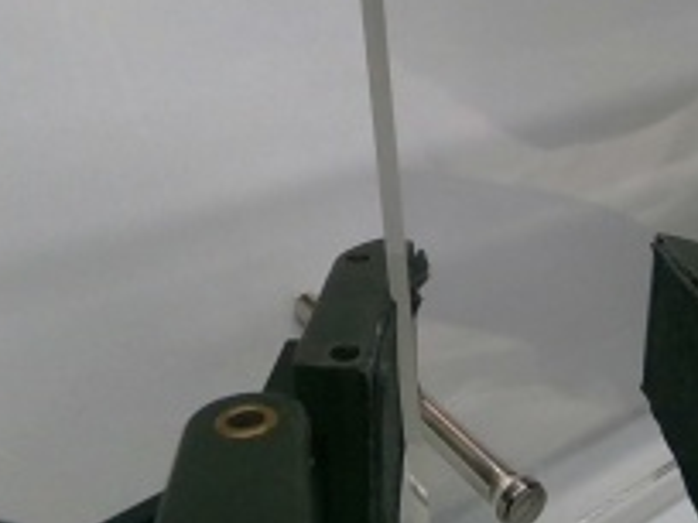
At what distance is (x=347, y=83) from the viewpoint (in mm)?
199

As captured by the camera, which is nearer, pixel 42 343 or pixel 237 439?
pixel 237 439

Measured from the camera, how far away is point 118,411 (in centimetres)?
14.1

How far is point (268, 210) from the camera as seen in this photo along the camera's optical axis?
172 mm

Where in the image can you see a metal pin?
(480, 470)

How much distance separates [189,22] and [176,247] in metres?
0.07

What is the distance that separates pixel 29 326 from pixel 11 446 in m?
0.02

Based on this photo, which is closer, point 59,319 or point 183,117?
point 59,319

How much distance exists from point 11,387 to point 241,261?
4.8 centimetres

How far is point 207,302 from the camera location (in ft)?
0.51

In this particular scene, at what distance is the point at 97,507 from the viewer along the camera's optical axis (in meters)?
0.13

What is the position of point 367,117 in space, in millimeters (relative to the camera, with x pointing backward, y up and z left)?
(-194, 37, -5)

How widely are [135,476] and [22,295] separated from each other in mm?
43

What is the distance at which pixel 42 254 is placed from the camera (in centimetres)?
15.7

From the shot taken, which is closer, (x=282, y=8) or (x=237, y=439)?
(x=237, y=439)

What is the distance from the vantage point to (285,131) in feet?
0.61

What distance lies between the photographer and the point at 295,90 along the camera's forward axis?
0.20m

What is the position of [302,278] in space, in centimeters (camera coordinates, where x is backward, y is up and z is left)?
(-16.3, -0.4, 0.9)
